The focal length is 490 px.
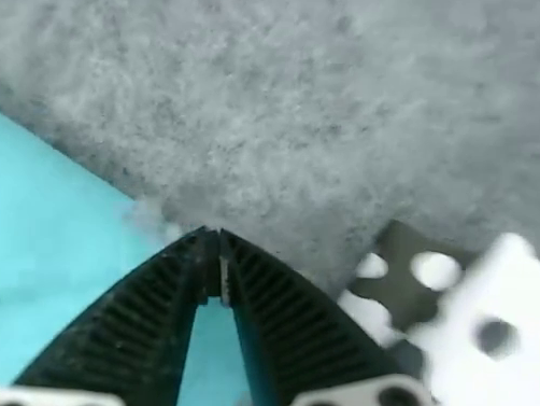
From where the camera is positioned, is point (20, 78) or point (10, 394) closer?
point (10, 394)

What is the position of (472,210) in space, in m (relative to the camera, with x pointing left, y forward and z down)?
(-0.057, 0.139, 0.002)

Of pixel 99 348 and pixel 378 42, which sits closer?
pixel 99 348

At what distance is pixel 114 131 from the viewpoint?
12.1 centimetres

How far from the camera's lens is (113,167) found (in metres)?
0.12

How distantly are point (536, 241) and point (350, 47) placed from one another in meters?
0.08

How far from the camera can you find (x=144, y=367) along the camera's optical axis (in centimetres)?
8.6

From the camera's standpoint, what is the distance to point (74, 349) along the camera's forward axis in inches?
3.50

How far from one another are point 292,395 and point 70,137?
81 millimetres

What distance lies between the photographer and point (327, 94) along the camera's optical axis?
123 millimetres

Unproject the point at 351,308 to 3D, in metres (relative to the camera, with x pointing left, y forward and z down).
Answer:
(-0.022, 0.136, 0.029)

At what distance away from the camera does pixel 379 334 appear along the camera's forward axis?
5.31 inches

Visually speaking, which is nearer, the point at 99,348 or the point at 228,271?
the point at 99,348

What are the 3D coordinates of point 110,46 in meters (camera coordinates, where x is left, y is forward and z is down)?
(0.038, 0.114, -0.037)

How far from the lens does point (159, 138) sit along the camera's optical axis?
12.3 cm

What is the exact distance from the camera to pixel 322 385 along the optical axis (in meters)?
0.08

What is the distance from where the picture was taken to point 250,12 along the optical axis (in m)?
0.11

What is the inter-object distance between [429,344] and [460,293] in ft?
0.05

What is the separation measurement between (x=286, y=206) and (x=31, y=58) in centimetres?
7.3

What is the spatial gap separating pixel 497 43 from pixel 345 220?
2.32 inches

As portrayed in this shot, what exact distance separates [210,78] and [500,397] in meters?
0.11
